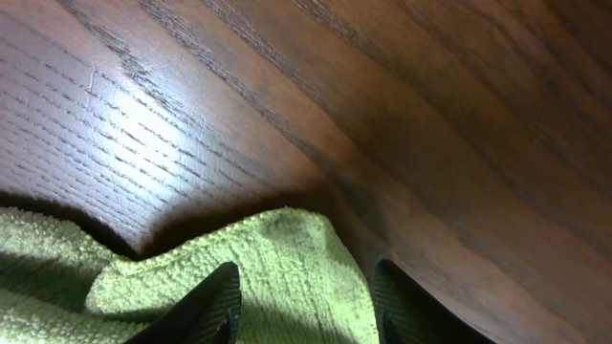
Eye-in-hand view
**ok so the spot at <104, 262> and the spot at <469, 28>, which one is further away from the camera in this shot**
Checking the spot at <104, 262> against the spot at <469, 28>, the farther from the camera turns out to be the spot at <104, 262>.

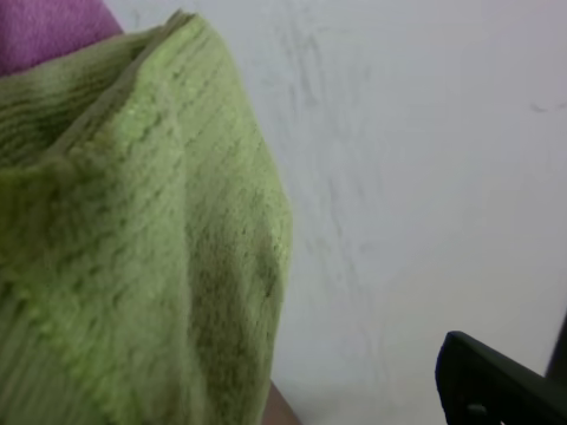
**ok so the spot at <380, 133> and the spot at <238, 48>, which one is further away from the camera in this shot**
Checking the spot at <380, 133> against the spot at <238, 48>, the farther from the camera turns out to be the spot at <380, 133>.

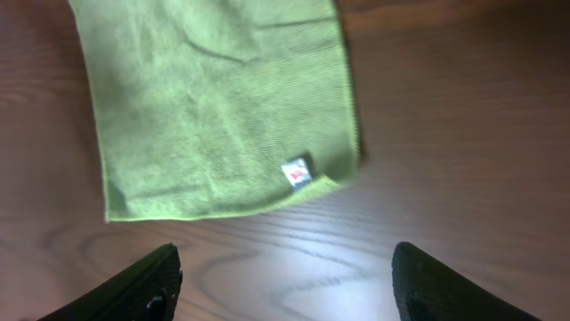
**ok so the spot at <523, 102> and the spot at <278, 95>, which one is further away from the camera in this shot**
Checking the spot at <523, 102> against the spot at <278, 95>, the farther from the camera turns out to be the spot at <278, 95>.

